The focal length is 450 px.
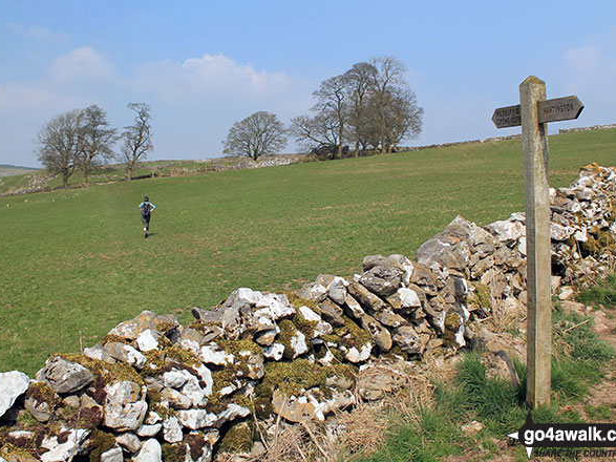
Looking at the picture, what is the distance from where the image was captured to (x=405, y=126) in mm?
60362

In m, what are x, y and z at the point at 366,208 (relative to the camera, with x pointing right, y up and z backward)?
(2.83, 1.09, -21.52)

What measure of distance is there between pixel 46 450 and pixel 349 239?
11999 millimetres

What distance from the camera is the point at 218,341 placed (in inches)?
189

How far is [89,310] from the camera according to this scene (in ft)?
31.9

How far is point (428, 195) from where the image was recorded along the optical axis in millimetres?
23271

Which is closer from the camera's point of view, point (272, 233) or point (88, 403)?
point (88, 403)

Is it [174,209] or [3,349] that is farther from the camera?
[174,209]

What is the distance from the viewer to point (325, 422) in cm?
476

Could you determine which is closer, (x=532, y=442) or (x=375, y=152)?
(x=532, y=442)

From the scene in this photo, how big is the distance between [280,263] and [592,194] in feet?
25.3

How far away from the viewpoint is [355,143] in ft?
204

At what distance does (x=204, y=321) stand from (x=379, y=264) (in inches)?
99.4

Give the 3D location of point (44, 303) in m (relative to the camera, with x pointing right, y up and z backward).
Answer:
(-6.18, -1.71, -10.39)

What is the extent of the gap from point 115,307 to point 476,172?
86.8ft

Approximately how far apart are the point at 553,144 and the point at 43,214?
4105 centimetres

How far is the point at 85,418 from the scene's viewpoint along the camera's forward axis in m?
3.59

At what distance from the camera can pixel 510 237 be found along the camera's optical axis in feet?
26.0

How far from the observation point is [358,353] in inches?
216

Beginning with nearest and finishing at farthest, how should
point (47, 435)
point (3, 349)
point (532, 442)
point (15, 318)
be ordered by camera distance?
point (47, 435)
point (532, 442)
point (3, 349)
point (15, 318)

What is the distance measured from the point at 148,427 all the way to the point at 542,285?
12.9ft

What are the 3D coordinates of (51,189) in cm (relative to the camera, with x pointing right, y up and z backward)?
(-2957, 479, -5118)

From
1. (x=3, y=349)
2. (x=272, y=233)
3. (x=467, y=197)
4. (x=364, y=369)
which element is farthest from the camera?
(x=467, y=197)
